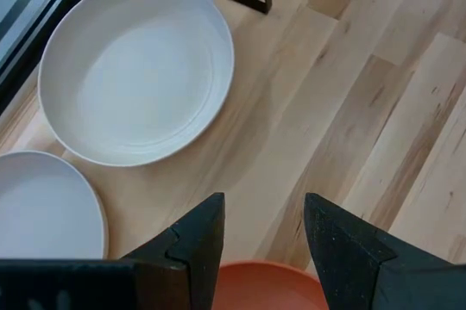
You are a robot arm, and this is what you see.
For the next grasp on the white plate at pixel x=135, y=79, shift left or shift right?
left
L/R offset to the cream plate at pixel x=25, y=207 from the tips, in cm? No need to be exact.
left: 23 cm
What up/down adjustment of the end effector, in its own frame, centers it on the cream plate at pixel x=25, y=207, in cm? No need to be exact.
down: 9 cm
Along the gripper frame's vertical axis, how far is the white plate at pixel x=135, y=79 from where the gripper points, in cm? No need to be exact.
up: 3 cm
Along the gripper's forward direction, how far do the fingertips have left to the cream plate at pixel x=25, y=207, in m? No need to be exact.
0.15 m
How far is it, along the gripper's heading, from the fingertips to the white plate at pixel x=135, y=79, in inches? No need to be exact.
8 in
